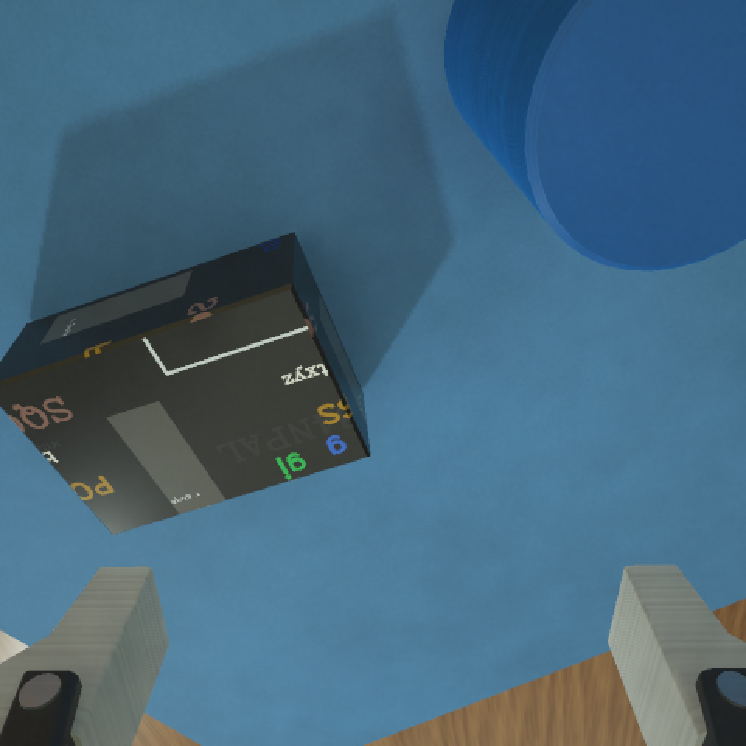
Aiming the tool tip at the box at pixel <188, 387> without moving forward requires 42 millimetres left and 15 millimetres up.
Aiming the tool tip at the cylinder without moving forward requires 33 millimetres right and 72 millimetres up.
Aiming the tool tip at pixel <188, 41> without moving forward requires 38 millimetres left and 80 millimetres up.
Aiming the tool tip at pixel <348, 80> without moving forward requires 8 millimetres left and 73 millimetres up.
